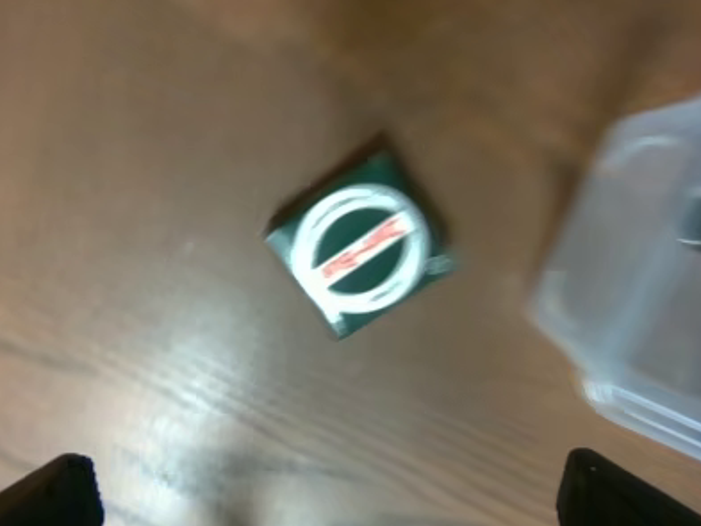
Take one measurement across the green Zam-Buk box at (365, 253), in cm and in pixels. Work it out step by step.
Real size ≈ 6.2 cm
Edge pixels: (322, 185), (397, 303)
Size in the image = √((397 - 322)² + (303 - 185)²) = 140 px
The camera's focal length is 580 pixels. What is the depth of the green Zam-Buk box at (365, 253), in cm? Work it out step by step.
Distance from the camera = focal length × real size / size in the image = 580 × 6.2 / 140 = 25.7 cm
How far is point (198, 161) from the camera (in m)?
0.276
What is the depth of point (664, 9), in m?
0.263
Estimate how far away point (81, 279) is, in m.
0.287
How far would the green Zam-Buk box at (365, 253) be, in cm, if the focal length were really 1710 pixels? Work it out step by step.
Distance from the camera = focal length × real size / size in the image = 1710 × 6.2 / 140 = 75.7 cm
